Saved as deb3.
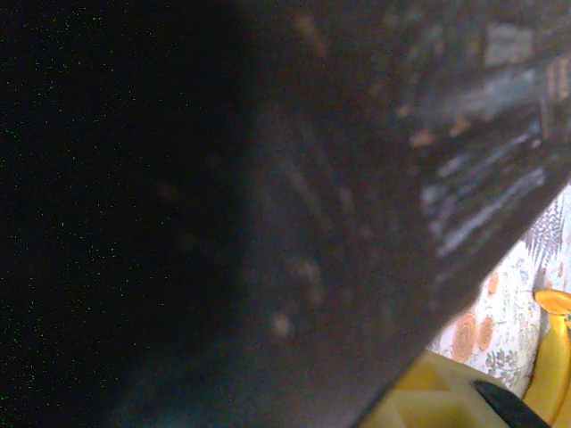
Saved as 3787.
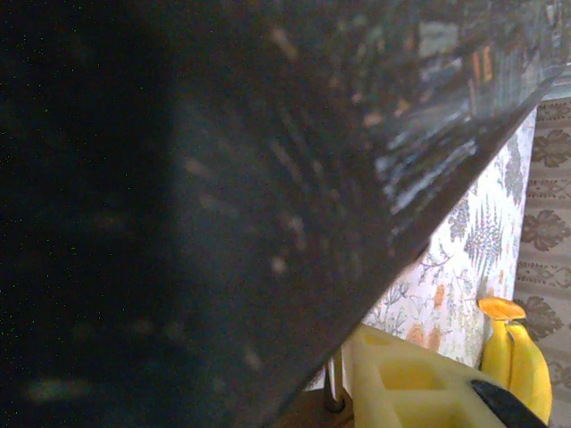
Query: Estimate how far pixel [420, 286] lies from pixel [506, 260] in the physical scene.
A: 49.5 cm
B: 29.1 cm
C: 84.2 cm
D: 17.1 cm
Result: B
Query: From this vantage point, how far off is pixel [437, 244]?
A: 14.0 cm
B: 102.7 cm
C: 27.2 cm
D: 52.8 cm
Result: C
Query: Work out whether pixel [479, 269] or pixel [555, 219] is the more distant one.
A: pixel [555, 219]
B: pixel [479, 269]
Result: A
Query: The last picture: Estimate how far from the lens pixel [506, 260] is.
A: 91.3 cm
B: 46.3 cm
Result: B
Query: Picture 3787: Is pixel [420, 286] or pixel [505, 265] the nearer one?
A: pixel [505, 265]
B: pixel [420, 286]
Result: B
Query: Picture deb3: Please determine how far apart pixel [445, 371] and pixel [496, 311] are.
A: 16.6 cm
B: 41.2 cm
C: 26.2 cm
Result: C
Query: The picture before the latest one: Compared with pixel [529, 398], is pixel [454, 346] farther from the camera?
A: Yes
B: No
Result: B
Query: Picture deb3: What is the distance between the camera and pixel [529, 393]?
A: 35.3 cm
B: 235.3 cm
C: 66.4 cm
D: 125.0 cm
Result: A
